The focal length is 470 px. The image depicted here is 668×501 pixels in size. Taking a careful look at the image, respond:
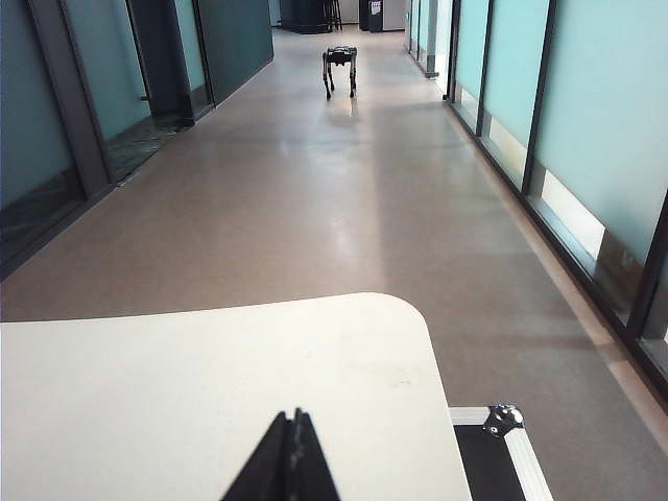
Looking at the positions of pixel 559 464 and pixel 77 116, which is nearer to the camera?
pixel 559 464

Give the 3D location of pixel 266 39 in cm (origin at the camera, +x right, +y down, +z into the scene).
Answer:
(-99.1, -283.7, 644.4)

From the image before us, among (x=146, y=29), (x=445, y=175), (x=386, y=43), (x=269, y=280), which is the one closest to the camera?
(x=269, y=280)

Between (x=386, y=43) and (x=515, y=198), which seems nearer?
(x=515, y=198)

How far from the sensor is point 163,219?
2.441 meters

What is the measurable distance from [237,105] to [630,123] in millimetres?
3961

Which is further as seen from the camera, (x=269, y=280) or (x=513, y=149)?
(x=513, y=149)

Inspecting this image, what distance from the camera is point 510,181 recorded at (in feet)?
8.638

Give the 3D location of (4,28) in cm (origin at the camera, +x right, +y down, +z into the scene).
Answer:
(-140.6, -92.4, 197.5)

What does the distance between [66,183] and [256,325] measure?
8.074 feet

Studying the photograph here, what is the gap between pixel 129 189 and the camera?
111.59 inches

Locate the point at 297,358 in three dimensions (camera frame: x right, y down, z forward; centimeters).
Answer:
(-3.1, 8.2, 35.6)

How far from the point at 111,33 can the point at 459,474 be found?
3.333m

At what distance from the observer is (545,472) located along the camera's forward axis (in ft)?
3.603

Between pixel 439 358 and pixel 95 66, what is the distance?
100.28 inches

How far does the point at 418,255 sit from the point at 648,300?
2.834 ft

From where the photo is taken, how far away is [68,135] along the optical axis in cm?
242.2

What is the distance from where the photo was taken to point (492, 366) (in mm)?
1407

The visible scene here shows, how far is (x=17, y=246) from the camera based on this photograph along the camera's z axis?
6.805ft

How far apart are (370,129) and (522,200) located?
168.1 centimetres

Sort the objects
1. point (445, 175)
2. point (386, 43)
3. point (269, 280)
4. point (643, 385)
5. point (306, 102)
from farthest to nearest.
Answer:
point (386, 43)
point (306, 102)
point (445, 175)
point (269, 280)
point (643, 385)

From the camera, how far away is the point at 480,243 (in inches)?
82.53

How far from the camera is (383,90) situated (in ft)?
16.825
